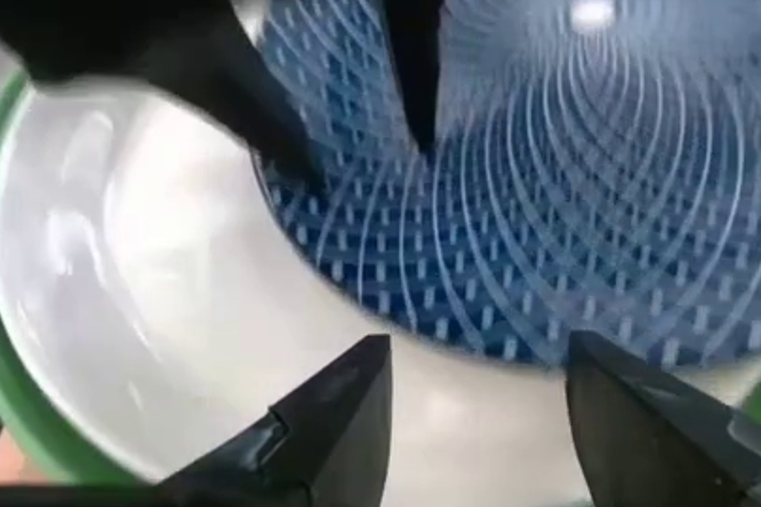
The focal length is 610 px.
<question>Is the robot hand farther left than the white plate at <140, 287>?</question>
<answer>no</answer>
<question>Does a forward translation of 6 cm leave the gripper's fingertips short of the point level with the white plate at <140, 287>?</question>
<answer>yes</answer>
